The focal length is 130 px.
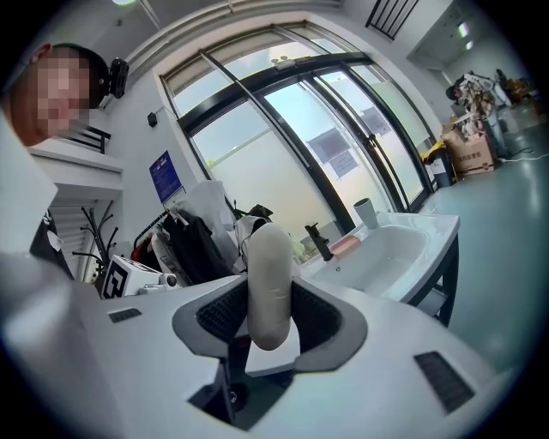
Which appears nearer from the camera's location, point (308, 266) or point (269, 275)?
point (269, 275)

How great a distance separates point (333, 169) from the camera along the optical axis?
130.3 centimetres

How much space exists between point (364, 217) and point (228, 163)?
138.5 cm

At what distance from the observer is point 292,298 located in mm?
85

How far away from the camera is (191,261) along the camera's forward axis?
648 millimetres

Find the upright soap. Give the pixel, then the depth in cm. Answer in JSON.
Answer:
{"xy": [269, 279], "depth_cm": 8.0}

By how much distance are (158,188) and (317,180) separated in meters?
1.609

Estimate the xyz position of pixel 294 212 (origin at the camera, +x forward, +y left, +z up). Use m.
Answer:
(1.338, -0.228, 0.041)

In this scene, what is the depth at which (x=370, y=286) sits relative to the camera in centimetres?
37.3

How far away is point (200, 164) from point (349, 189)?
168.1cm

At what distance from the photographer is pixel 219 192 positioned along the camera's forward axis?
2.847ft

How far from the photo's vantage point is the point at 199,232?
0.758 meters

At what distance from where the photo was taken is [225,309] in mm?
63

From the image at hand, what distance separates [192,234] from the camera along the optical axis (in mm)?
751

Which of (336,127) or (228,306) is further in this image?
(336,127)

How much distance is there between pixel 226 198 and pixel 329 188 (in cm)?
100.5

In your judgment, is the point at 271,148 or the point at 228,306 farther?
the point at 271,148

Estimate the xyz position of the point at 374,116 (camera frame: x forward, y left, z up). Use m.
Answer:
(1.237, -1.400, 1.380)
